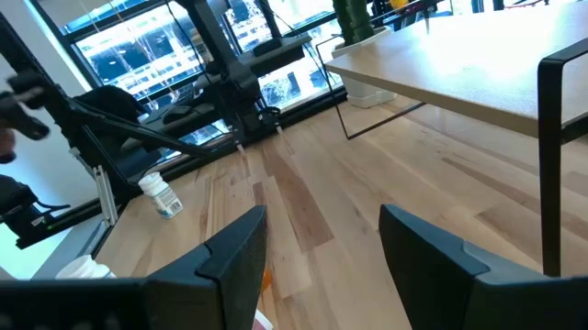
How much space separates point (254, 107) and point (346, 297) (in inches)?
21.77

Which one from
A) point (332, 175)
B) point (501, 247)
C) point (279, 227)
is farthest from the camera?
point (332, 175)

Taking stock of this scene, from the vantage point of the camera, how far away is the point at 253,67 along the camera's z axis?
106.3 cm

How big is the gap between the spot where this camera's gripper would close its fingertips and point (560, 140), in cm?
12.7

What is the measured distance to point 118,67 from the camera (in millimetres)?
2841

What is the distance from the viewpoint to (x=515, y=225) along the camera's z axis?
10.79 inches

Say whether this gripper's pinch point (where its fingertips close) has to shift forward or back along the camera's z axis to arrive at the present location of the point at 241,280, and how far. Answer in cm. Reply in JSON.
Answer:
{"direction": "back", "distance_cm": 3.8}

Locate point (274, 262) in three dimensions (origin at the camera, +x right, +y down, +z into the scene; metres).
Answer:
(-0.032, 0.114, 0.351)

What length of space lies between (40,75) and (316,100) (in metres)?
0.60

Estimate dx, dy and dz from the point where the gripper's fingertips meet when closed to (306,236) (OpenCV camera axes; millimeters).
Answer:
(-4, 69, 258)

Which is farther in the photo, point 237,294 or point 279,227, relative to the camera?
point 279,227

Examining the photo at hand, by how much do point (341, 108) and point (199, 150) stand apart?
36.1cm

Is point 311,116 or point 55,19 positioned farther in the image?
point 55,19

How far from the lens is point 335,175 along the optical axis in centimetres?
46.9

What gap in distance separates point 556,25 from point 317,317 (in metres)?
0.33

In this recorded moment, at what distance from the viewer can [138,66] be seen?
9.452ft

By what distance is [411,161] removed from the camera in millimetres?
422

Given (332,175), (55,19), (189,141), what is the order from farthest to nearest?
(55,19) > (189,141) > (332,175)

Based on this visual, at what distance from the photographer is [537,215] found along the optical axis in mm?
276

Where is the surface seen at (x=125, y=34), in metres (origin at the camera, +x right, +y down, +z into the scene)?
(-1.658, -1.246, 2.775)

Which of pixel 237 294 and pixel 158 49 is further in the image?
pixel 158 49

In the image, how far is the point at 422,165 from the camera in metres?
0.41

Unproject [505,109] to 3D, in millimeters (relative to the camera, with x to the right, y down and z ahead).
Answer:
(120, -33, 173)

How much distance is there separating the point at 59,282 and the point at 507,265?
78mm

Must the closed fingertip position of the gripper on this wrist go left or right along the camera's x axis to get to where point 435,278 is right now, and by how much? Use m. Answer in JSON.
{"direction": "right", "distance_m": 0.022}

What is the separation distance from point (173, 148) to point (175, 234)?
26.9 cm

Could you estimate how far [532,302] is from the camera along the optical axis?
0.150 ft
